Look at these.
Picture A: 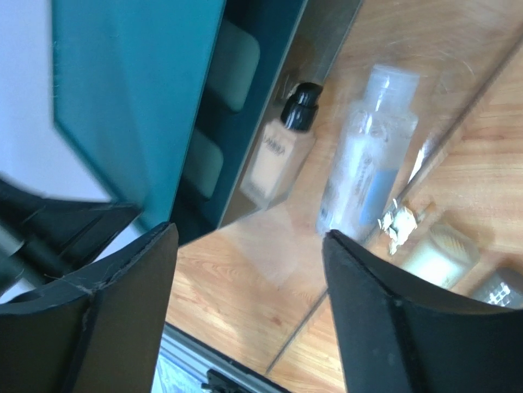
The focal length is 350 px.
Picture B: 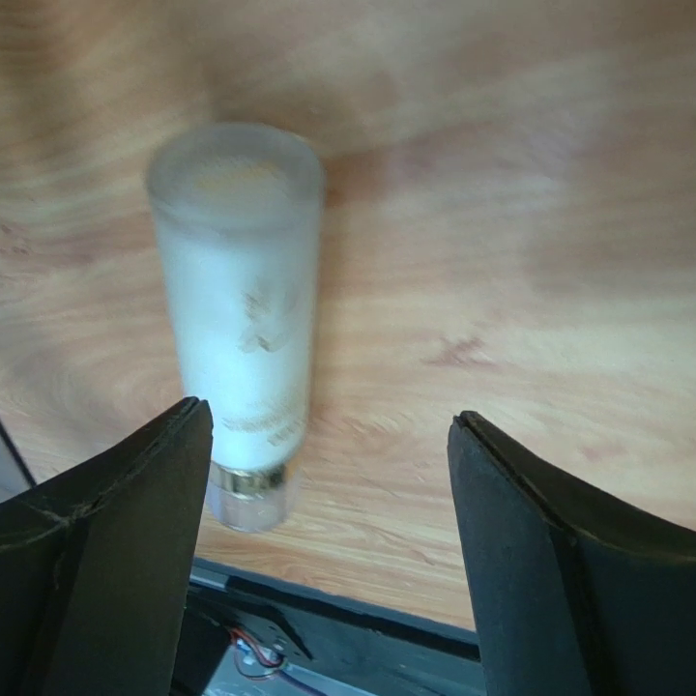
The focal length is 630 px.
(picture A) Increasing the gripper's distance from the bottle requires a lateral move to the left.
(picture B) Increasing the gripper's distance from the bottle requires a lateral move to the right.
